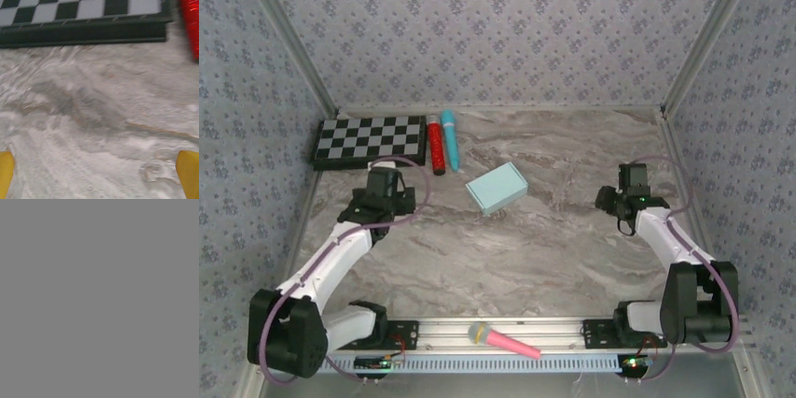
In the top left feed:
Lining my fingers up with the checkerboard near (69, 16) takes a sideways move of 4 cm to the left.
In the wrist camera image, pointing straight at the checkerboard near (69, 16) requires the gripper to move up.
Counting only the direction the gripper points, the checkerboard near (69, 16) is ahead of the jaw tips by 22 cm.
